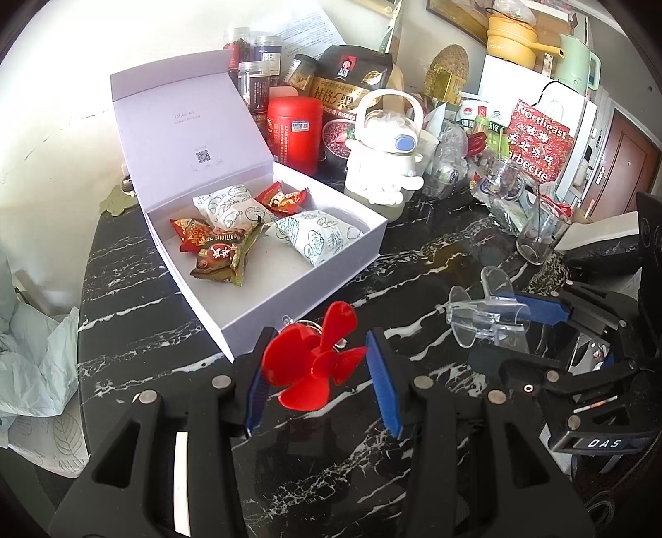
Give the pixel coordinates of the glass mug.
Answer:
[542, 236]

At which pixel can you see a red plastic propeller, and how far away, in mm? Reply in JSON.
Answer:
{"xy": [314, 364], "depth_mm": 96}

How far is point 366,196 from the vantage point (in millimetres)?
333

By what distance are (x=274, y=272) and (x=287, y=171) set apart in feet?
0.583

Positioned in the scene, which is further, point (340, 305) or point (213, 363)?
point (213, 363)

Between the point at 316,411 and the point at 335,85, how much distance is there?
526mm

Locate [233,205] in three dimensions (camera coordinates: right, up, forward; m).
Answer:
(-0.117, 0.079, 0.312)

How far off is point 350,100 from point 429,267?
32.6 cm

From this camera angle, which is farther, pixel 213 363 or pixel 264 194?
pixel 264 194

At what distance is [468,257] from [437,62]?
0.573 m

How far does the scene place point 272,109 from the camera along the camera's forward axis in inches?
14.84

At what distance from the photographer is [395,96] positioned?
0.460 metres

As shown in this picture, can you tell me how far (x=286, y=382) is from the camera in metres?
0.091

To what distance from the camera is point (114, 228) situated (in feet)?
1.094

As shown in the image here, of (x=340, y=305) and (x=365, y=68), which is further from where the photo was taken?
(x=365, y=68)

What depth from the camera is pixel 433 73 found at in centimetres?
51.2

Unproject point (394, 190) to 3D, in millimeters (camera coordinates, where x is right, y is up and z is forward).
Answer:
(92, 96, 310)

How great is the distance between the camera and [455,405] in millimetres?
66

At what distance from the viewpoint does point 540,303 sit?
0.121 meters
